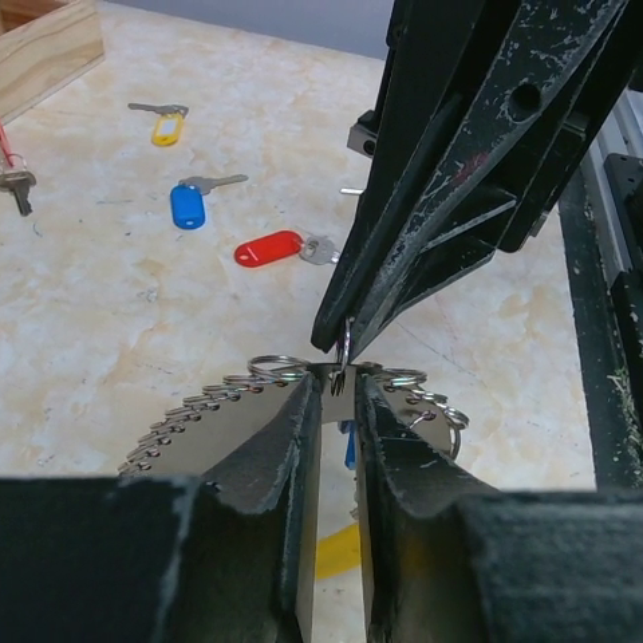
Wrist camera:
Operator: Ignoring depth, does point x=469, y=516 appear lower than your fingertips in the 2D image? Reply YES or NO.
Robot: YES
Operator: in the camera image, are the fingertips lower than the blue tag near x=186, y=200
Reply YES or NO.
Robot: YES
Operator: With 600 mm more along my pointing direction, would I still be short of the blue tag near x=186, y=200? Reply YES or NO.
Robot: NO
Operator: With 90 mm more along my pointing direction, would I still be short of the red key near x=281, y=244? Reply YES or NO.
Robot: YES
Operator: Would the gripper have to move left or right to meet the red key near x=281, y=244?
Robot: left
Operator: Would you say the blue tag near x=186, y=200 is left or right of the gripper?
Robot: left
